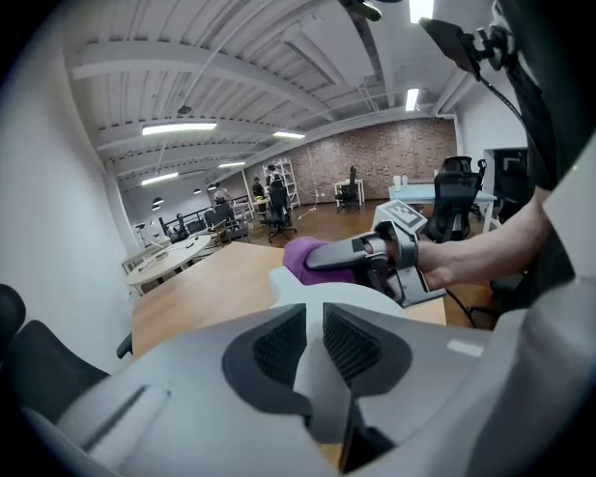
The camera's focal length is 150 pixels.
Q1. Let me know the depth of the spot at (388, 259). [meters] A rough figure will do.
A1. 0.17m.

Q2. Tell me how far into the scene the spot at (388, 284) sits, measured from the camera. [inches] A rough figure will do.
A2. 6in.

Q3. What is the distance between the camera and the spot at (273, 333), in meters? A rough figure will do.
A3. 0.08m.

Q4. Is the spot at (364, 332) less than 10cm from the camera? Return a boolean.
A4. True

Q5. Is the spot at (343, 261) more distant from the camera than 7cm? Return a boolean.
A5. True

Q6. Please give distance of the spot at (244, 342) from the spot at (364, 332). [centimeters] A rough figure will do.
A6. 6cm.

